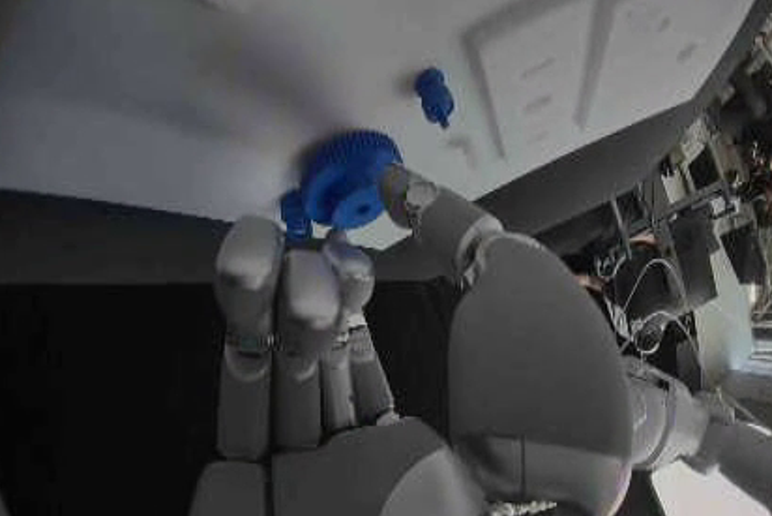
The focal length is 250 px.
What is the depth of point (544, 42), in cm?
8.0
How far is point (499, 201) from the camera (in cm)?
28.5
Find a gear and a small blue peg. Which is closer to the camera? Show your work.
Gear: pixel (345, 177), depth: about 12.2 cm
Small blue peg: pixel (437, 94), depth: about 9.3 cm
Depths: 9.3 < 12.2
Closer: small blue peg
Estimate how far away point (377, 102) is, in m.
0.103
